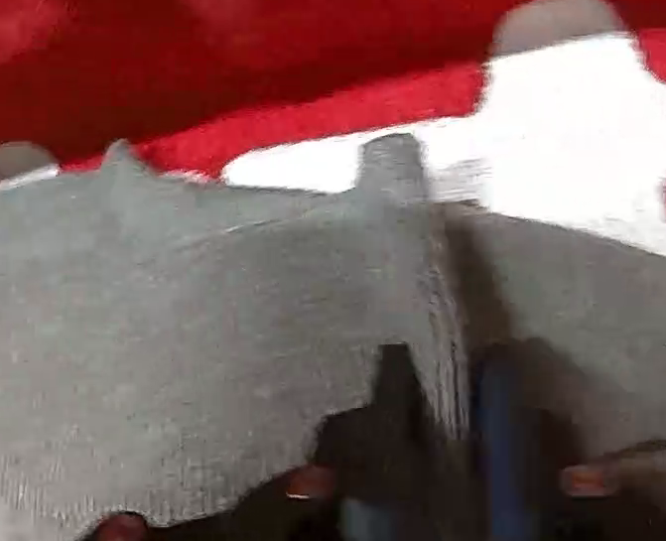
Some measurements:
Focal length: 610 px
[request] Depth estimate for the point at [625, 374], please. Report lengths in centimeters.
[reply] That's 12.8 cm.
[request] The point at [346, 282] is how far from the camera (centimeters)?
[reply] Depth: 16.0 cm.
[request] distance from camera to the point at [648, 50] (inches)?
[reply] I'd say 5.6 in.
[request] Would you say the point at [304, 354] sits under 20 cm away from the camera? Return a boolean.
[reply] True
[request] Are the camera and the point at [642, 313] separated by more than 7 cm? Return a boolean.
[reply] True
